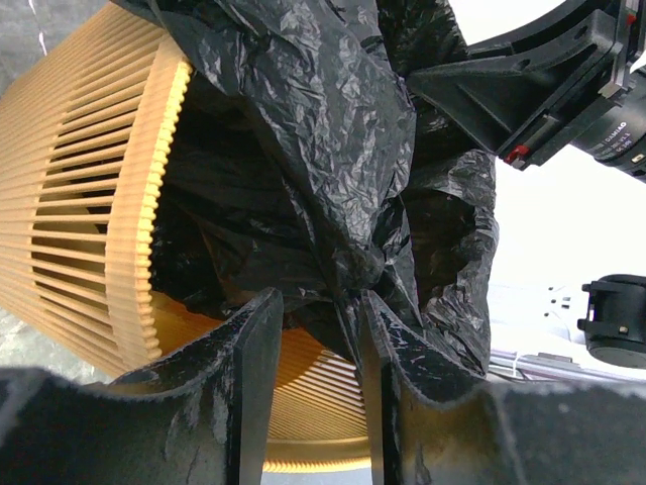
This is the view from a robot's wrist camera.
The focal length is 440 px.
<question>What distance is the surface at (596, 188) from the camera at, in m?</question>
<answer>0.703 m</answer>
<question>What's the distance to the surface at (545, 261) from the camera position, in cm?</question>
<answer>78.6 cm</answer>
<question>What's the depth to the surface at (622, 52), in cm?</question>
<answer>20.5 cm</answer>
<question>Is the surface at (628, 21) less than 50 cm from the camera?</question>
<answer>yes</answer>
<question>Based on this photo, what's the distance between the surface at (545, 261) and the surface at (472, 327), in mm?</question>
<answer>609 mm</answer>
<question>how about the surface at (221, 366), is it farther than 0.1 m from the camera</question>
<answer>no</answer>
